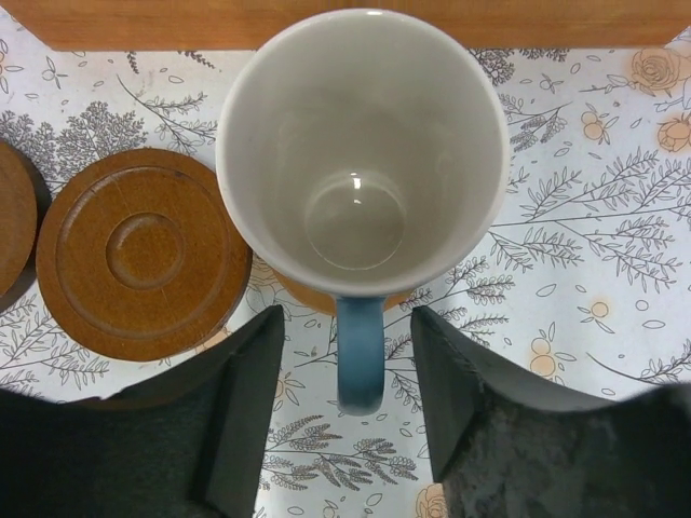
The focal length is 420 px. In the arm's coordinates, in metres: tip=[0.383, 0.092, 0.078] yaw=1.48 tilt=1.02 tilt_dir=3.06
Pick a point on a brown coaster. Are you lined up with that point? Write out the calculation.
Brown coaster: at (145, 259)
Where the gripper would land, going straight down: (347, 316)
Error right in the image ~ -0.106 m
Error up in the image ~ 0.030 m
Image right, in the arm's axes = (cos(yaw), sin(yaw)) = (cos(1.48), sin(1.48)) = (0.091, 0.996)
Image up, in the arm's axes = (-sin(yaw), cos(yaw)) = (-0.996, 0.091)
Move = error right * image right + error up * image up = -0.106 * (0.091, 0.996) + 0.030 * (-0.996, 0.091) = (-0.040, -0.103) m
New position = tip + move = (0.383, 0.092) + (-0.040, -0.103) = (0.343, -0.011) m
Distance to move = sqrt((-0.040)**2 + (-0.103)**2) = 0.110 m
Lined up (within 0.02 m)? 0.110 >= 0.02, so no
